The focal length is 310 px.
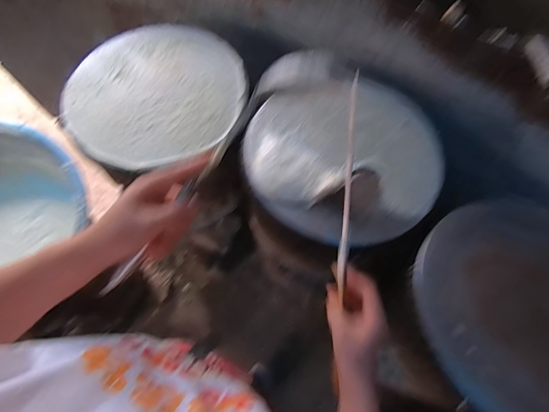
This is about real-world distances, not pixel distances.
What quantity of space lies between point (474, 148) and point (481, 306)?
39.7cm

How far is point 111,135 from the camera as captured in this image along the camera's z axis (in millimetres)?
617

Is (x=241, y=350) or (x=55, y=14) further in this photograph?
(x=241, y=350)

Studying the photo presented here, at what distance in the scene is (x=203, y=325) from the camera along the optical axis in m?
1.316

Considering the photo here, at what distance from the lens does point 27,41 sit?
33.98 inches

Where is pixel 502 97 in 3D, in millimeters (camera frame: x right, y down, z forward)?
(461, -219, 627)

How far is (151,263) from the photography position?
136.3cm

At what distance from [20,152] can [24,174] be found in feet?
0.265

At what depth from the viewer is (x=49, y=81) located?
97.9cm

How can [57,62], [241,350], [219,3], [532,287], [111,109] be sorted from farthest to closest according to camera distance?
[241,350], [57,62], [219,3], [111,109], [532,287]

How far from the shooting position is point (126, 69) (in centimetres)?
67.1

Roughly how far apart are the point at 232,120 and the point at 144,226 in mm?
395

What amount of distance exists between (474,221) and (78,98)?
812 mm

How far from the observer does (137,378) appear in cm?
27.9

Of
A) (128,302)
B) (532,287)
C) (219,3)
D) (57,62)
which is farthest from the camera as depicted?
(128,302)

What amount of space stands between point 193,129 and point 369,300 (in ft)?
1.504

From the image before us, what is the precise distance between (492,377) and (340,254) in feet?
1.008

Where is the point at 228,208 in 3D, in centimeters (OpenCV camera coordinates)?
(-14.3, 0.8, 95.5)

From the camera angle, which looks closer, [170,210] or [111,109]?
[170,210]

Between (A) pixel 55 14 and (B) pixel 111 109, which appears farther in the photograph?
(A) pixel 55 14

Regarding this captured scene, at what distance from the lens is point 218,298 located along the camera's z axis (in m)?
1.348

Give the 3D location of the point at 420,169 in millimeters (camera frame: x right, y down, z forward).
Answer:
(281, -70, 594)

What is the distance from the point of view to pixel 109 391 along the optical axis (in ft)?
0.826
